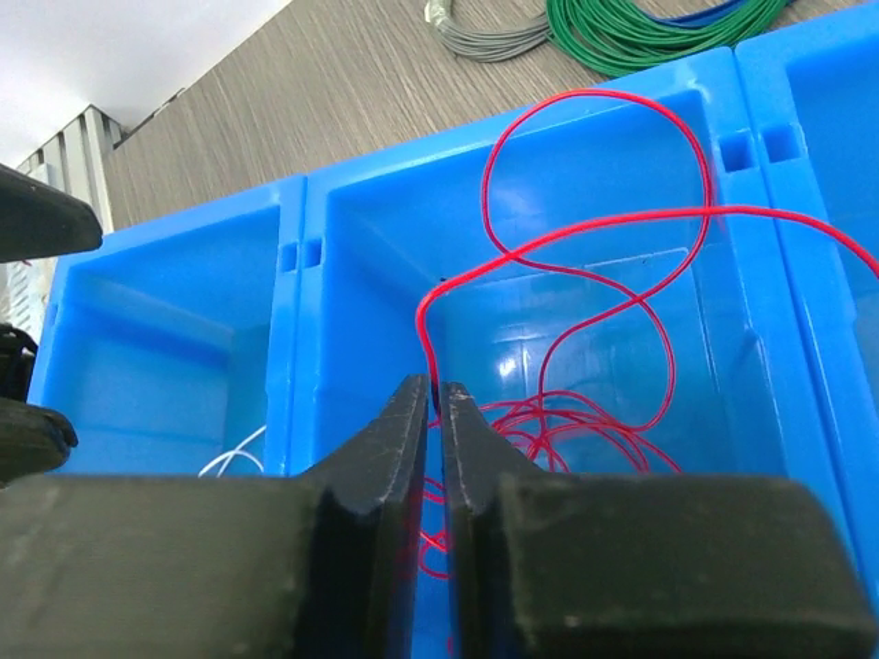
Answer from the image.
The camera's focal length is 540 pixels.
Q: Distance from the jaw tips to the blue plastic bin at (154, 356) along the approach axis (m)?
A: 0.095 m
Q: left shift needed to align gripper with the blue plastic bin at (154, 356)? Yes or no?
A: yes
